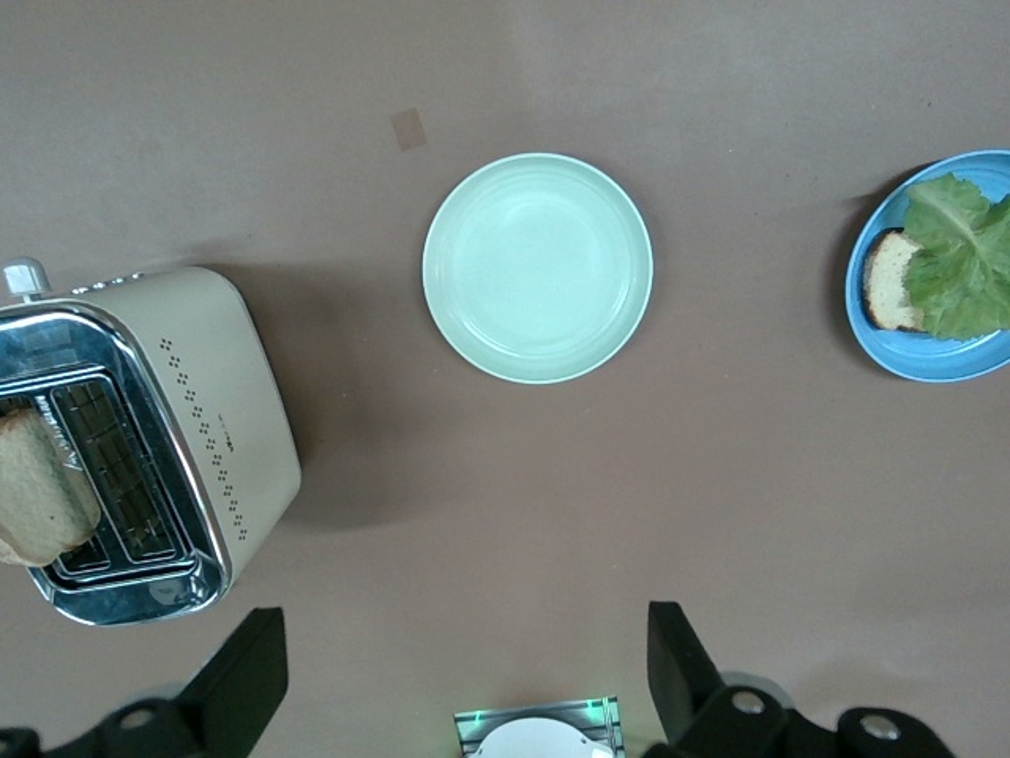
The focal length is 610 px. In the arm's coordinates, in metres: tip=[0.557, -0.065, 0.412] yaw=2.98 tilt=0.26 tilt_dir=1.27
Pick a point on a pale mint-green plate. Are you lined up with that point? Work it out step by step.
Pale mint-green plate: pixel (538, 251)
Where the gripper would land: (514, 297)
Gap right in the picture ≈ 0.022 m
Gap up in the picture ≈ 0.041 m
Picture right, in the arm's axes = (cos(yaw), sin(yaw)) = (cos(2.98), sin(2.98)) = (-0.987, 0.161)
Picture up, in the arm's axes = (-sin(yaw), cos(yaw)) = (-0.161, -0.987)
Move = gap right × picture right + gap up × picture up = 0.022 × (-0.987, 0.161) + 0.041 × (-0.161, -0.987) = (-0.028, -0.037) m
New position = tip + move = (0.557, -0.065) + (-0.028, -0.037) = (0.529, -0.102) m
Distance to move = √((-0.028)² + (-0.037)²) = 0.046 m
Lined up (within 0.02 m)? 0.046 ≥ 0.02, so no
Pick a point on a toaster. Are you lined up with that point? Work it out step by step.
Toaster: pixel (145, 370)
Where the gripper would land: (514, 297)
Gap right in the picture ≈ -0.241 m
Gap up in the picture ≈ -0.011 m
Picture right, in the arm's axes = (cos(yaw), sin(yaw)) = (cos(2.98), sin(2.98)) = (-0.987, 0.161)
Picture up, in the arm's axes = (-sin(yaw), cos(yaw)) = (-0.161, -0.987)
Move = gap right × picture right + gap up × picture up = -0.241 × (-0.987, 0.161) + (-0.011) × (-0.161, -0.987) = (0.240, -0.028) m
New position = tip + move = (0.557, -0.065) + (0.240, -0.028) = (0.797, -0.093) m
Distance to move = √(0.240² + (-0.028)²) = 0.242 m
Lined up (within 0.02 m)? 0.242 ≥ 0.02, so no
